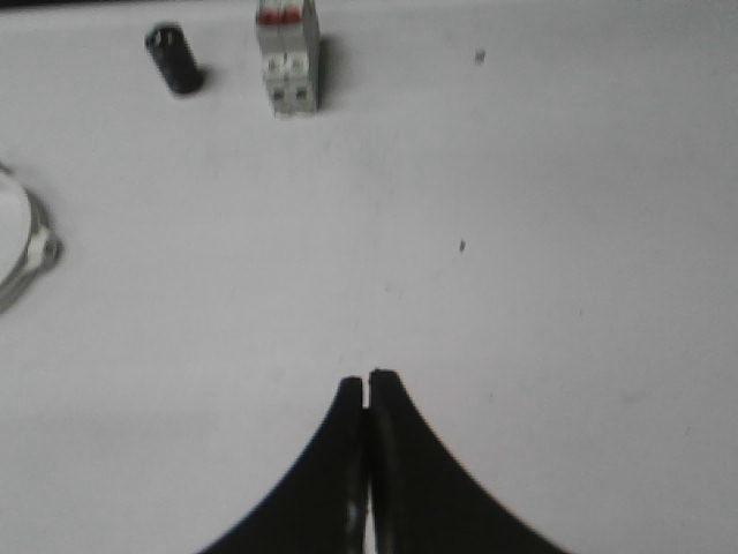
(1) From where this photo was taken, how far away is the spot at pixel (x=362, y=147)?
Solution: 44.1 cm.
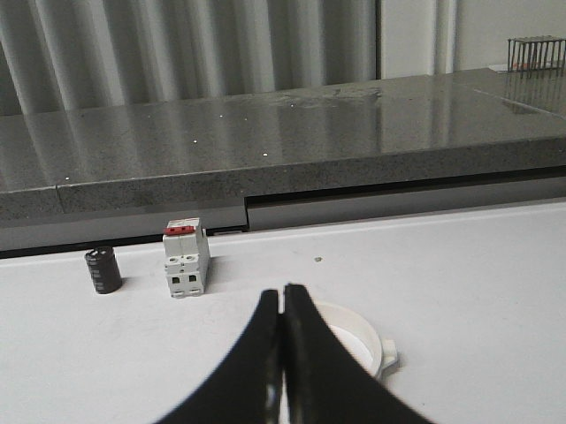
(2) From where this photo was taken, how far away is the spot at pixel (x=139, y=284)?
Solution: 50.7 cm.
